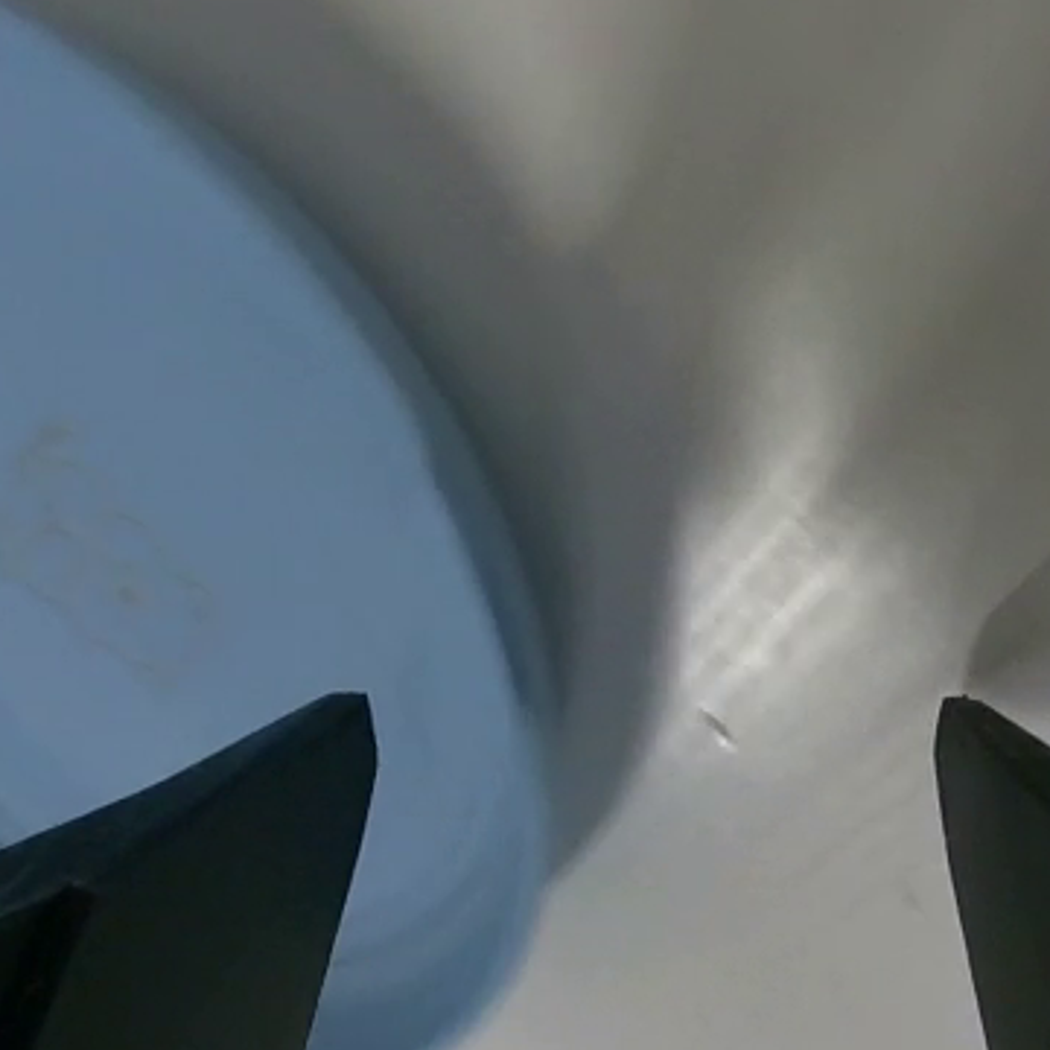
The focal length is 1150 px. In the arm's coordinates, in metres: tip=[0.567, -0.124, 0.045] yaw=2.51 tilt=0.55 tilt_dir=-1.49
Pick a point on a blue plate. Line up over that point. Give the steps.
Blue plate: pixel (106, 482)
Spot straight below the gripper: (695, 663)
Gap right in the picture ≈ -0.096 m
Gap up in the picture ≈ 0.016 m
Picture right, in the arm's axes = (cos(yaw), sin(yaw)) = (cos(2.51), sin(2.51)) = (-0.807, 0.590)
Picture up, in the arm's axes = (-sin(yaw), cos(yaw)) = (-0.590, -0.807)
Move = gap right × picture right + gap up × picture up = -0.096 × (-0.807, 0.590) + 0.016 × (-0.590, -0.807) = (0.068, -0.070) m
Goal = tip + move = (0.567, -0.124) + (0.068, -0.070) = (0.635, -0.194) m
Distance to move = √(0.068² + (-0.070)²) = 0.098 m
Lined up to begin with (within 0.02 m)? 0.098 ≥ 0.02, so no
